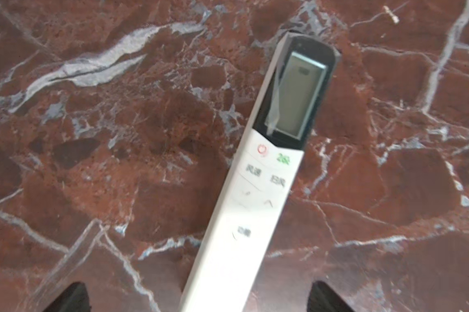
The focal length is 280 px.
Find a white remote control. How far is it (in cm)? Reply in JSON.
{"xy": [266, 161], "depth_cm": 13.9}
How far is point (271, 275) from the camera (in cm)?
16.4
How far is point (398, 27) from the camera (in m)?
0.16
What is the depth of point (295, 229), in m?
0.16
